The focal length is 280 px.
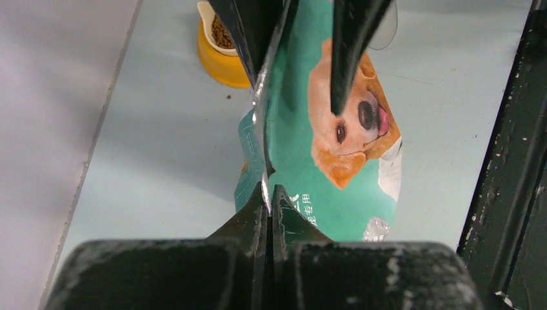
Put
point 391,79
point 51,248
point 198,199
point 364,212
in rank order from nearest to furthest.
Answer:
1. point 364,212
2. point 391,79
3. point 198,199
4. point 51,248

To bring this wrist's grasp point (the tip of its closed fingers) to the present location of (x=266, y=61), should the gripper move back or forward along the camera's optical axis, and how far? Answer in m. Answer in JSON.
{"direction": "back", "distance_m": 0.028}

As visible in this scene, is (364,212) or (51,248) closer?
(364,212)

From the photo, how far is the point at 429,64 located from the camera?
0.43 metres

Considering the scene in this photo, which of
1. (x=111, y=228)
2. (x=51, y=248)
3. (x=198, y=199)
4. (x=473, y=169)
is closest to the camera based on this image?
(x=473, y=169)

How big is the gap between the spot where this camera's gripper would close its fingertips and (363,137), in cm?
10.8

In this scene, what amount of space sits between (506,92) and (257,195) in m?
0.45

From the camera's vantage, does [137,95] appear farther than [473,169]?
Yes

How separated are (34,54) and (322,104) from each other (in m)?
0.56

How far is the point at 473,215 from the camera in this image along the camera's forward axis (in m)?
0.39

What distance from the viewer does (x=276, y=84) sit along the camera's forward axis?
0.448 ft

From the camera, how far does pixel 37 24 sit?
47.1 centimetres

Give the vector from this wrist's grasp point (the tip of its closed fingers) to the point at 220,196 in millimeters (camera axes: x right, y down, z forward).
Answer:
(-98, 57, 355)

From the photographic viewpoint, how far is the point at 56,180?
57.3 cm

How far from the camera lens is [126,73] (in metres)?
0.60

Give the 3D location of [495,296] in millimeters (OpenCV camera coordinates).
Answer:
(297, 190, 370)

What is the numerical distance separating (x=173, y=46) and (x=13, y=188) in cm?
40.0

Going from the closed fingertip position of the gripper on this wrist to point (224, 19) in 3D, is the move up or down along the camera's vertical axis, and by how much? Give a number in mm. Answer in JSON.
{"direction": "up", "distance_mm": 70}

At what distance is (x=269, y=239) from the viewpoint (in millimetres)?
82

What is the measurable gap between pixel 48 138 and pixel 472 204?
2.449ft

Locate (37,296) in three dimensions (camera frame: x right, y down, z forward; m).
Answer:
(-0.523, 0.310, 0.606)

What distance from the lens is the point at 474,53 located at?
412mm

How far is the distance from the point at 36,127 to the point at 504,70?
789 mm

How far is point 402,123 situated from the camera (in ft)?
1.41

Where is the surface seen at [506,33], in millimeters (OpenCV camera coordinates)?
(338, -178, 403)

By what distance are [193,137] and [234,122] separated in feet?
0.29
